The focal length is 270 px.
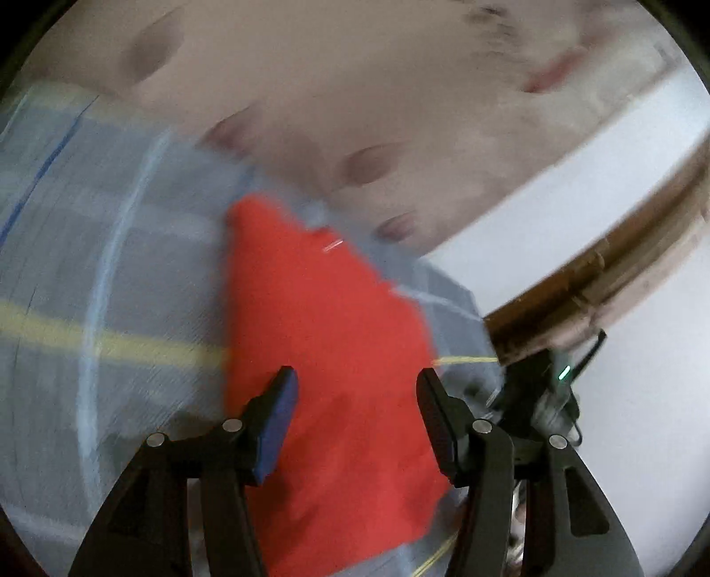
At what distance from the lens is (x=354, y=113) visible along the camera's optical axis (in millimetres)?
238

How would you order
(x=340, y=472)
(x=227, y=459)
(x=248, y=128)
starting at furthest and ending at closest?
(x=248, y=128)
(x=340, y=472)
(x=227, y=459)

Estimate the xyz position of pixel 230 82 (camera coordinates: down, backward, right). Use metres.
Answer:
(-0.211, -0.184, -0.123)

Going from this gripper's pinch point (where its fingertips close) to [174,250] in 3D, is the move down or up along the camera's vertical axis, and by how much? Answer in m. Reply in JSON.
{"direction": "up", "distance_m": 0.067}

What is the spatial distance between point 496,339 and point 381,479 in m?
1.131

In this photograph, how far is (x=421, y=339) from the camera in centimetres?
30.1

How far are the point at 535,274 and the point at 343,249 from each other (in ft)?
2.182

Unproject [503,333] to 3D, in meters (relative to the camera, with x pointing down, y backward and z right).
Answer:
(0.153, -1.090, 0.656)

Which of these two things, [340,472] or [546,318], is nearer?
[340,472]

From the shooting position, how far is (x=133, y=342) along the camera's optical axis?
0.108 meters

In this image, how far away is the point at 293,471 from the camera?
128 millimetres

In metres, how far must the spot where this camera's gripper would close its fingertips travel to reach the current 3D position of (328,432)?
0.059

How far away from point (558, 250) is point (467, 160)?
19.59 inches

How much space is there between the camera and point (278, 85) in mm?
200

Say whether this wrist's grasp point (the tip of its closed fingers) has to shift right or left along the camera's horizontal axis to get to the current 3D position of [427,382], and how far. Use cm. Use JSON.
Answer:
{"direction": "right", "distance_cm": 3.0}

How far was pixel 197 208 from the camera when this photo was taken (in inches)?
7.25

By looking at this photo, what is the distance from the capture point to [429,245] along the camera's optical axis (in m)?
0.476

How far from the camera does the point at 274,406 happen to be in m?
0.092

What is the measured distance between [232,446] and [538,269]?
2.690 ft

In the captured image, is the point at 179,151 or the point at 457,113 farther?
the point at 457,113

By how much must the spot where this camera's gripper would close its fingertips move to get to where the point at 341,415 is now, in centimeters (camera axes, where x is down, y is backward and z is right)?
(4.3, -4.2, -0.9)

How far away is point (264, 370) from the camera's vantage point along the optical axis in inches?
5.97

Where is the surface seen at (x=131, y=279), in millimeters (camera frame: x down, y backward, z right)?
(-11, -121, -132)

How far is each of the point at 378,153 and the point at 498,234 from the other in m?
0.332

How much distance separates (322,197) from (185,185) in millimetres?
180

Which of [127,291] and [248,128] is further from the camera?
[248,128]

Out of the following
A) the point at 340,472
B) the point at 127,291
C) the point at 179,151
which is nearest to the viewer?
the point at 127,291
